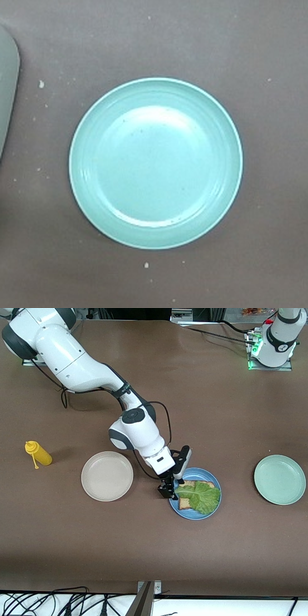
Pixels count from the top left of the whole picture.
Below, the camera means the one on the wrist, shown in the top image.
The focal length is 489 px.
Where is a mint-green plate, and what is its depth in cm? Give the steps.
Position in the image: (156, 164)
Endpoints: (68, 164), (243, 164)
Size in the image = 243 − 68 = 175 px
Actual size ≈ 20.1 cm
Distance = focal length × actual size ÷ size in the image = 489 × 20.1 ÷ 175 = 56.2 cm
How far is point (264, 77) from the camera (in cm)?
56.1
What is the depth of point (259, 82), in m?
0.562
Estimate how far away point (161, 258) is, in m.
0.605
